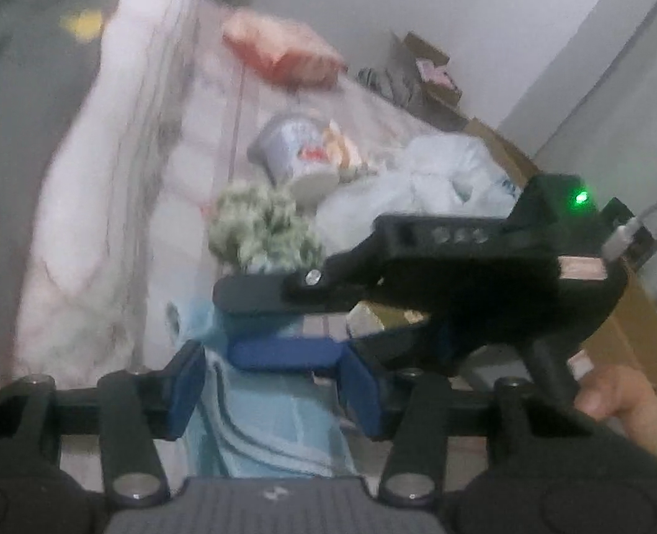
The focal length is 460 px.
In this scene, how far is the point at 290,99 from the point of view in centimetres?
54.0

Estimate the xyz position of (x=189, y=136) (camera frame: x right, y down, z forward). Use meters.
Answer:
(-0.115, -0.109, 0.362)

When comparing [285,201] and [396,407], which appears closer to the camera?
[396,407]

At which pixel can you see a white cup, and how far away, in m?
(301,154), 0.360 m

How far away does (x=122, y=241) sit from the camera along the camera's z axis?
0.20 metres

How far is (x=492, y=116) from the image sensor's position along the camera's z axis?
1.76m

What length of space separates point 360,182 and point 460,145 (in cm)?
10.5

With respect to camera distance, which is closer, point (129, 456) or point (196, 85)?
point (129, 456)

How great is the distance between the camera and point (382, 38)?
1932 millimetres

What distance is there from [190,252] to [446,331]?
0.16m

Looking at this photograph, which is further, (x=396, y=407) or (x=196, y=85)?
(x=196, y=85)

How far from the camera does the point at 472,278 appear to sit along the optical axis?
0.554 ft

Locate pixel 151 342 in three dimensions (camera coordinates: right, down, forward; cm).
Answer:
(-8.9, 4.0, 22.0)

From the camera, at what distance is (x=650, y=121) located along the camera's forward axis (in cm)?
136.0

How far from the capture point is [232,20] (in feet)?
1.77

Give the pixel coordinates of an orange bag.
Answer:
(283, 52)

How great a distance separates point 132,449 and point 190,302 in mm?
191

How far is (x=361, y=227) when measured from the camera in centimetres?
35.3

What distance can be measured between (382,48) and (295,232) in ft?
6.40
